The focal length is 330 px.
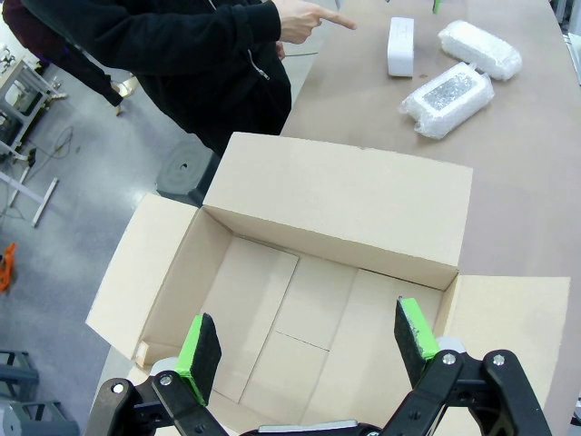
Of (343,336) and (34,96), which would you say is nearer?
(343,336)

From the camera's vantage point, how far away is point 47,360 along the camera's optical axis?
5.623 ft

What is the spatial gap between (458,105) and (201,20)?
44.6 centimetres

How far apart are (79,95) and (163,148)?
206.7 cm

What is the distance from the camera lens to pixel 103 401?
7.6 cm

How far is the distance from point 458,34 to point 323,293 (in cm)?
55.3

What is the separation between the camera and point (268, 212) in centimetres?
41.6

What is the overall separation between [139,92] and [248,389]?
9.285 ft

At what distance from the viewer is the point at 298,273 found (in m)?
0.483

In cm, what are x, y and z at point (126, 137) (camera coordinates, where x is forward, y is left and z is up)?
(231.0, 128.7, 65.9)

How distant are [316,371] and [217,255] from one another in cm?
23.5

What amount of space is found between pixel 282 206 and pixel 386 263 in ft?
0.486

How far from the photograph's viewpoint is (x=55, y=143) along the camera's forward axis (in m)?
2.797

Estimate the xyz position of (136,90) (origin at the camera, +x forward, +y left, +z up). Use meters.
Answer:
(2.581, 1.385, 1.182)

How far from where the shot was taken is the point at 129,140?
2281mm

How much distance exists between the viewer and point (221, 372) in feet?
1.493

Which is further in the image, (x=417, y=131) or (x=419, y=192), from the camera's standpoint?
(x=417, y=131)

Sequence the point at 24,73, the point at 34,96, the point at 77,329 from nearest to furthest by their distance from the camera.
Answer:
the point at 77,329
the point at 24,73
the point at 34,96

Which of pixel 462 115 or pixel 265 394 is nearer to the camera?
pixel 265 394

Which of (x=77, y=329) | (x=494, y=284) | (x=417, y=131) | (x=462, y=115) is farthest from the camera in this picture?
(x=77, y=329)

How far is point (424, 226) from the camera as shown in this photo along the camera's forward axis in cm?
34.5

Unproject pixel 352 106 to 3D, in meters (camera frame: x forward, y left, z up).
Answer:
(0.580, -0.117, 0.214)

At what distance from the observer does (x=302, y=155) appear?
0.424m
